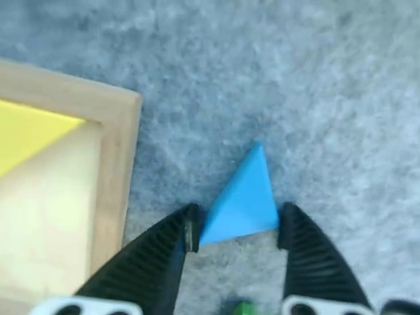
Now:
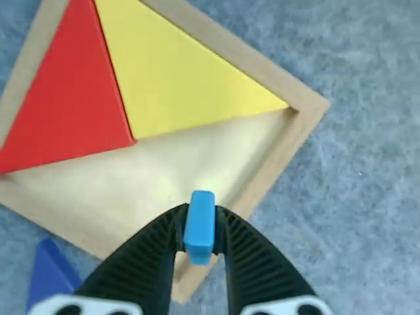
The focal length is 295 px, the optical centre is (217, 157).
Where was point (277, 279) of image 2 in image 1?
on the gripper
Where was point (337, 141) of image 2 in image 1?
[186, 133]
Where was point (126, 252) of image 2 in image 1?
on the gripper
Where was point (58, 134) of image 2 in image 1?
out of view
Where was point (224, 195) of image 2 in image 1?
[90, 230]
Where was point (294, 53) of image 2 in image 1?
[73, 44]
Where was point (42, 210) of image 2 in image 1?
out of view
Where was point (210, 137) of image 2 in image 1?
[38, 177]
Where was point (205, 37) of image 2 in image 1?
out of view
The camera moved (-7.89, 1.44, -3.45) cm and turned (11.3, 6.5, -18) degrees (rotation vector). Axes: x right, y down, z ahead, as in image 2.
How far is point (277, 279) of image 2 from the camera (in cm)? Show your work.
In image 1: it moves with the camera, so can't triangulate
Depth ≈ 8.5 cm
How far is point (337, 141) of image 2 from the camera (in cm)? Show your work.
In image 1: (186, 133)
Lens distortion: small
With the camera's turn undone = (186, 133) rotated by (-11.3, -6.5, 18) degrees = (152, 177)
Disparity in x = 152 - 337 = -185 px
Pixels from centre = 152 - 217 = -65 px
Depth = (focal length × move right - pixels from centre × move ahead) / disparity = (295 × (-7.89) - (-65) × (-3.45)) / (-185) = (-2327.55 - 224.25) / (-185) = -2551.8 / (-185) = 13.8 cm
